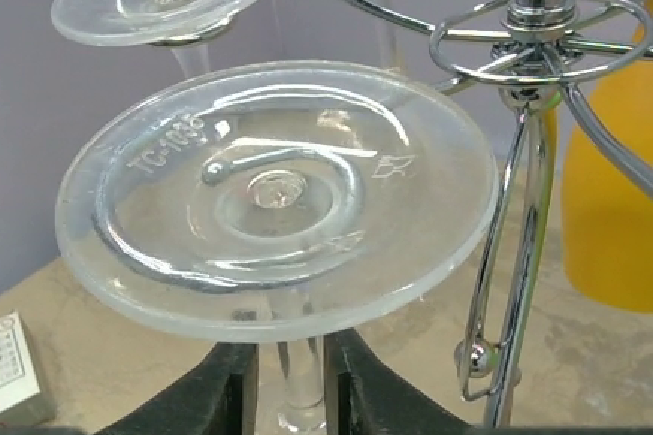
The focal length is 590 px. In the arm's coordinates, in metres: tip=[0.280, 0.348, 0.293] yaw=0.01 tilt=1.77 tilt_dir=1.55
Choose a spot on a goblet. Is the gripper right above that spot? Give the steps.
Goblet: at (220, 186)
Going straight down, the gripper lands at: (290, 327)
Gap right in the picture ≈ -0.002 m
Gap up in the picture ≈ -0.018 m, after correcting for the viewing angle (in raw pixels, the point is above the landing spot)
Picture right, in the arm's axes = (cos(yaw), sin(yaw)) = (cos(0.01), sin(0.01)) = (1.000, 0.010)
Picture up, in the arm's axes = (-sin(yaw), cos(yaw)) = (-0.010, 1.000)
Move = gap right × picture right + gap up × picture up = -0.002 × (1.000, 0.010) + (-0.018) × (-0.010, 1.000) = (-0.002, -0.018) m
New position = tip + move = (0.280, 0.348) + (-0.002, -0.018) = (0.278, 0.330) m
Distance to move = √((-0.002)² + (-0.018)²) = 0.018 m
Lined up (within 0.02 m)? 0.018 < 0.02, so yes
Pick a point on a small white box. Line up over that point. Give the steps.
Small white box: at (8, 395)
Going straight down, the gripper lands at: (290, 327)
Gap right in the picture ≈ -0.278 m
Gap up in the picture ≈ 0.194 m, after correcting for the viewing angle (in raw pixels, the point is below the landing spot)
Picture right, in the arm's axes = (cos(yaw), sin(yaw)) = (cos(0.01), sin(0.01)) = (1.000, 0.010)
Picture up, in the arm's axes = (-sin(yaw), cos(yaw)) = (-0.010, 1.000)
Move = gap right × picture right + gap up × picture up = -0.278 × (1.000, 0.010) + 0.194 × (-0.010, 1.000) = (-0.280, 0.191) m
New position = tip + move = (0.280, 0.348) + (-0.280, 0.191) = (0.000, 0.539) m
Distance to move = √((-0.280)² + 0.191²) = 0.339 m
Lined up before moving (within 0.02 m)? 0.339 ≥ 0.02, so no
